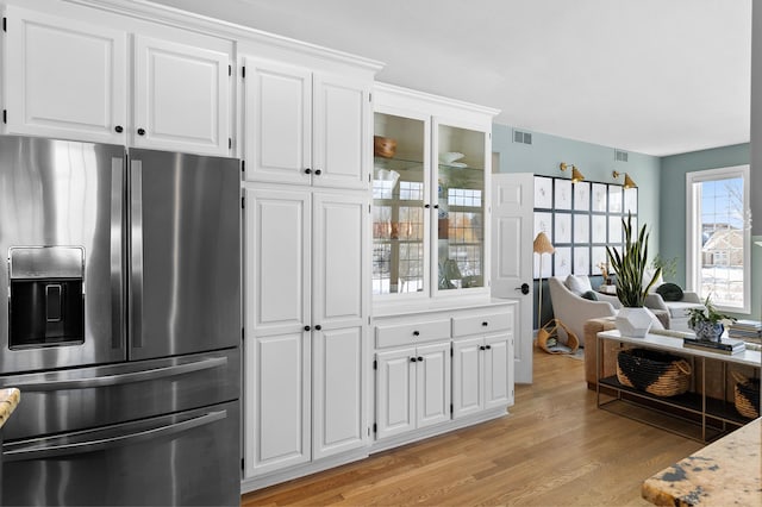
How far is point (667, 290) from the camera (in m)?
6.254
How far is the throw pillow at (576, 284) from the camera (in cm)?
582.0
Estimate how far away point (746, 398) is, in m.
2.775
